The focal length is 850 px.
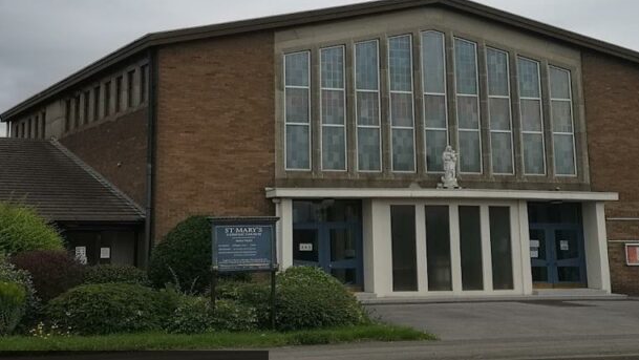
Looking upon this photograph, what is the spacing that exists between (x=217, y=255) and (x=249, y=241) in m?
0.66

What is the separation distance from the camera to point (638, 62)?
28907 millimetres

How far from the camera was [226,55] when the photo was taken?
2432cm

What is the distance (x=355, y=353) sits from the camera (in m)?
13.7

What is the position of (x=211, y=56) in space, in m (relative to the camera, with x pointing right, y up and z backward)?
(-3.09, 3.54, -24.17)

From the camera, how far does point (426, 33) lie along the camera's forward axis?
2667cm

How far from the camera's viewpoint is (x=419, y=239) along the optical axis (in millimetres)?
25375

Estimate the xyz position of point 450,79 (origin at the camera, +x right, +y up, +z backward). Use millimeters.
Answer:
(4108, 3160, -26688)

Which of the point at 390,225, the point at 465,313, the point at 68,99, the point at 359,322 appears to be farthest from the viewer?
the point at 68,99

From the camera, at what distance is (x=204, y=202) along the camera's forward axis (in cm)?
2364

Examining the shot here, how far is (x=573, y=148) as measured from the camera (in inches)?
1105

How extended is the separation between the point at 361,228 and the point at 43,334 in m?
12.1

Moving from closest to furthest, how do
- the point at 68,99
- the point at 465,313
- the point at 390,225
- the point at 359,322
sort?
the point at 359,322, the point at 465,313, the point at 390,225, the point at 68,99

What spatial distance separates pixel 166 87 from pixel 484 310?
10.4 metres

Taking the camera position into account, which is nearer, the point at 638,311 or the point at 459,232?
the point at 638,311

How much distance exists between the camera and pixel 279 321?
53.6ft

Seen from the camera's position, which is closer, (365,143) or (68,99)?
(365,143)

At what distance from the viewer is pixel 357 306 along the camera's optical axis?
57.0ft

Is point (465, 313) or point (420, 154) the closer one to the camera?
point (465, 313)

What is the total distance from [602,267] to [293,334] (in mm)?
15400

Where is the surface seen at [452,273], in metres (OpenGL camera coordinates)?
(3.97, -2.78, -25.75)

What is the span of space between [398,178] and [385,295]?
3483 millimetres

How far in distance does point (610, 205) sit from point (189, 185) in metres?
13.8
